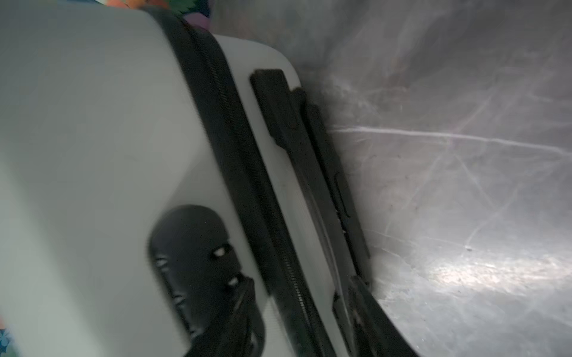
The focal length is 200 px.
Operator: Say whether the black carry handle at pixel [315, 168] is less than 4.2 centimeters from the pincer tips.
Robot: No.
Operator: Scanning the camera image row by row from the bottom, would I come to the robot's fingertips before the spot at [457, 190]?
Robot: Yes.
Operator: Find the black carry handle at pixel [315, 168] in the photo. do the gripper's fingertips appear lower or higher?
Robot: Lower.
